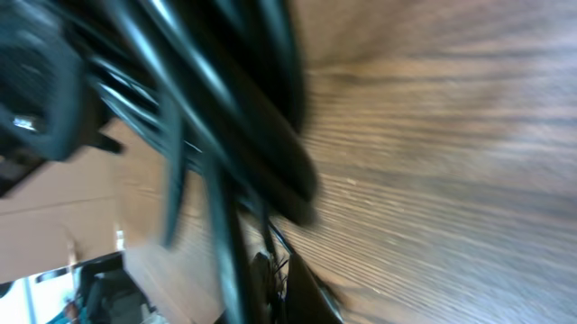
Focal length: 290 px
Which object lies further away from the lens, the point at [559, 304] or the point at [379, 55]?

The point at [379, 55] is farther.

How far off is the point at [533, 280] from whoever took this picture? Answer in inches.

5.6 inches from the camera.

The point at [556, 97] vs the point at [347, 31], which is nearer the lens?

The point at [556, 97] is closer.

So which is further, the point at [510, 31] or the point at [271, 164]?

The point at [510, 31], by depth.

For the log: distance between the point at [510, 31] and the point at [559, 304]? Answer in inches.

I'd say 5.1 inches.

Estimate how far the point at [533, 280] lies from the point at [271, 164] in the physical scene. Answer in inches.

Best guess: 6.1 inches.

